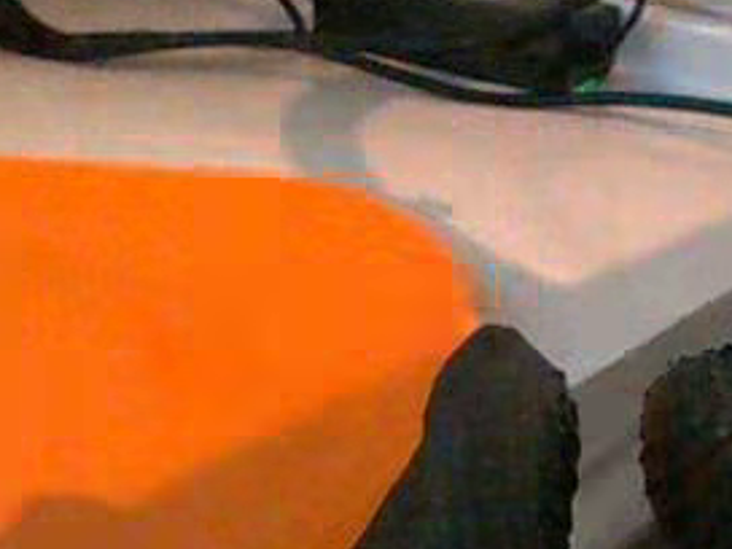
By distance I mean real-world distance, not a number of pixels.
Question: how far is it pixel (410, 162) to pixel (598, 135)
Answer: 0.084 meters

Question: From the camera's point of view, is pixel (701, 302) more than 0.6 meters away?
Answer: nope

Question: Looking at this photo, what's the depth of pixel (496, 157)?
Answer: 0.377 meters

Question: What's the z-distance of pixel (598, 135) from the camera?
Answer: 0.404 meters

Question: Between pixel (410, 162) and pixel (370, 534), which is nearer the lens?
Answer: pixel (370, 534)

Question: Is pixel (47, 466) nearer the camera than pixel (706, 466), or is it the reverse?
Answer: pixel (706, 466)

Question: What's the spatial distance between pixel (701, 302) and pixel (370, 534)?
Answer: 0.225 meters

